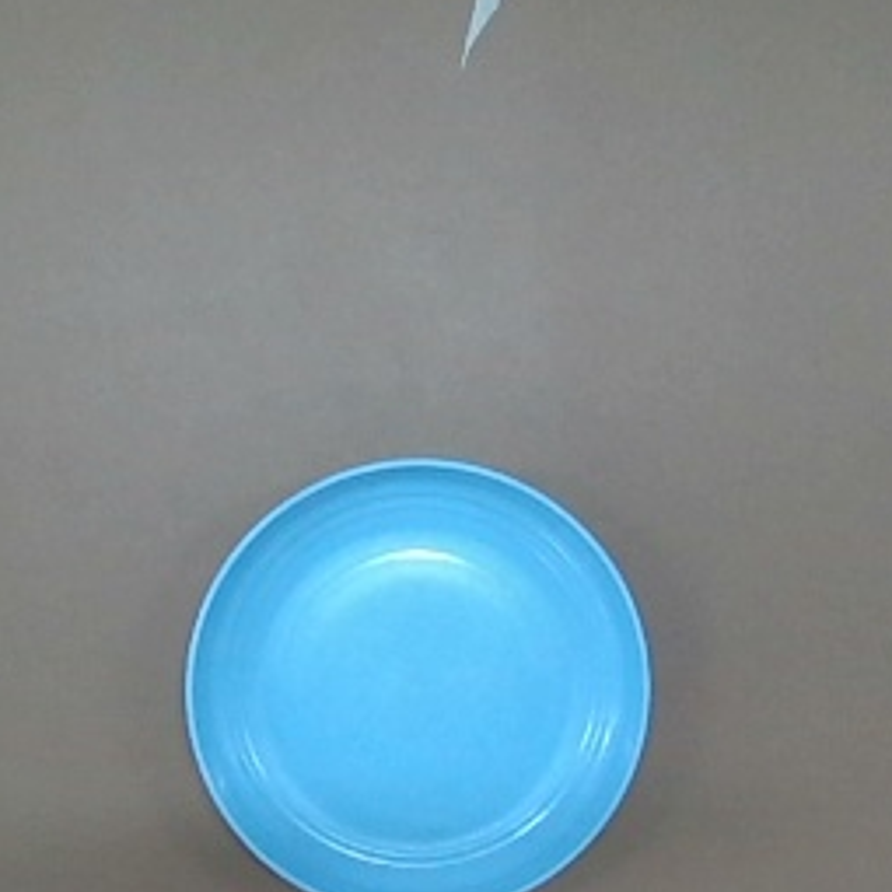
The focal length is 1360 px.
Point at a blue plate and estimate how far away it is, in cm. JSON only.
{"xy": [418, 687], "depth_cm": 59.6}
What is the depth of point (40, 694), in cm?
59.6
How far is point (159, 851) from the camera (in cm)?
60.4
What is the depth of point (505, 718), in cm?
59.7
